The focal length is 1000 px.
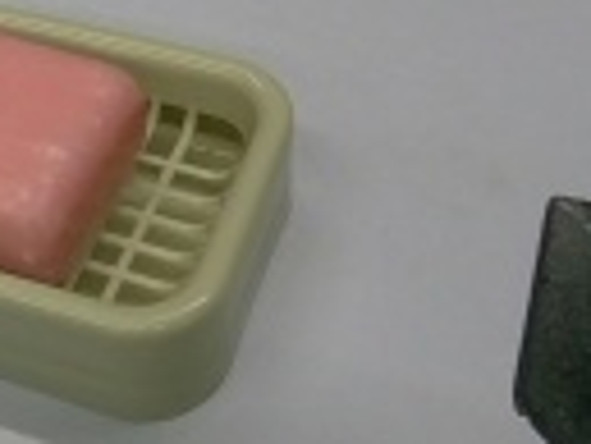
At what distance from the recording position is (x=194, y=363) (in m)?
0.209

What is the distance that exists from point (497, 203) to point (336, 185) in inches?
1.55

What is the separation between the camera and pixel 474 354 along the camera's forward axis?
0.237 meters

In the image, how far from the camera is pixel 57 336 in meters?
0.201

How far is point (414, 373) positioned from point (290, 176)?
54 mm

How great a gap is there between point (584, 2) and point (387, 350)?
0.460 feet

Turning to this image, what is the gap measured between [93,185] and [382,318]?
0.075m

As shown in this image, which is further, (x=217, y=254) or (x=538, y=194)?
(x=538, y=194)

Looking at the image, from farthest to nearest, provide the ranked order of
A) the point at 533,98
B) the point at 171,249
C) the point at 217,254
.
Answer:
the point at 533,98 > the point at 171,249 > the point at 217,254

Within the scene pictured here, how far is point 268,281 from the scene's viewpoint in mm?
245

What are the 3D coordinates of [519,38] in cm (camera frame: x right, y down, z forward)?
(6.2, -5.3, 30.6)

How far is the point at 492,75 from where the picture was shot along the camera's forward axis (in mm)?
296

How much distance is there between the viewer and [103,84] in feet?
0.721

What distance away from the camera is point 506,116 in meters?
0.286

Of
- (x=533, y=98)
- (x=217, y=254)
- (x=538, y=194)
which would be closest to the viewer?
(x=217, y=254)

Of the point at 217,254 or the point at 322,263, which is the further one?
the point at 322,263

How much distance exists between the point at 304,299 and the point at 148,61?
0.228 feet

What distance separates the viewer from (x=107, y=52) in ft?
0.808

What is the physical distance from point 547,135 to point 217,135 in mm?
90

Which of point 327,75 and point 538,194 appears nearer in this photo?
point 538,194

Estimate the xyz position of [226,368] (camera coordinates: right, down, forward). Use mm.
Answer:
(-16, 33, 225)

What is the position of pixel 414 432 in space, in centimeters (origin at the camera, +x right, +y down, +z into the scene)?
(2.4, 4.5, 22.3)

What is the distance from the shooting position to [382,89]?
0.948 feet
